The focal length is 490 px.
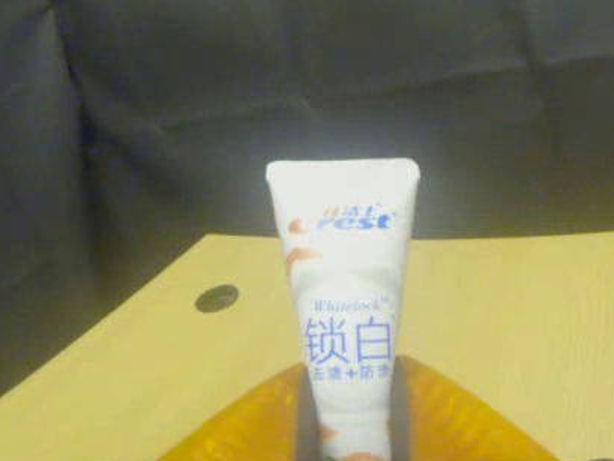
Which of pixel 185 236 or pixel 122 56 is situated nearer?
pixel 122 56

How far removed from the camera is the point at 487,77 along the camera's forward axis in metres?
0.47

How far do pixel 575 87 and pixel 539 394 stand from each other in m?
0.34

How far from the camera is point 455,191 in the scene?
1.842 feet

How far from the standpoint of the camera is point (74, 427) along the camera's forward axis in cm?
36.3

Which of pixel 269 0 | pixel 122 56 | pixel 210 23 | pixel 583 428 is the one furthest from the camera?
pixel 122 56

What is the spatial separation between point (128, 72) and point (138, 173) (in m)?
0.21

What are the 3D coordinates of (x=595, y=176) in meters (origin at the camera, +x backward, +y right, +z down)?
(-0.449, 0.307, -0.054)

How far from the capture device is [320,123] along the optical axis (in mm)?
614

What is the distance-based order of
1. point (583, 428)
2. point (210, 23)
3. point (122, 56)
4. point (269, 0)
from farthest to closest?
point (122, 56) > point (210, 23) > point (269, 0) > point (583, 428)

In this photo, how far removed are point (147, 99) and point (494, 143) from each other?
1.863ft

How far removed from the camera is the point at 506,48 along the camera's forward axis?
1.430ft

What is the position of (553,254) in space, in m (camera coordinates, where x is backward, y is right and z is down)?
(-0.410, 0.227, 0.033)

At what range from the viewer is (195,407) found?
36.2 centimetres

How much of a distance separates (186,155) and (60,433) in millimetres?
542

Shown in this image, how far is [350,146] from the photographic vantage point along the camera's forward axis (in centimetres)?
61.0

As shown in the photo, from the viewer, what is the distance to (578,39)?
384 mm

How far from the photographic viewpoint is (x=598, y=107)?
40.9cm

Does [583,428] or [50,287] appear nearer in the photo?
[583,428]

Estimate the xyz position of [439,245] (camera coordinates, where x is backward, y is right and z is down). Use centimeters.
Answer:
(-49.4, 13.8, 2.1)

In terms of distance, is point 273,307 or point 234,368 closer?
point 234,368

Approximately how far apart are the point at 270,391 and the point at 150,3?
73.2 centimetres

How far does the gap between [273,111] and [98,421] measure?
19.19 inches
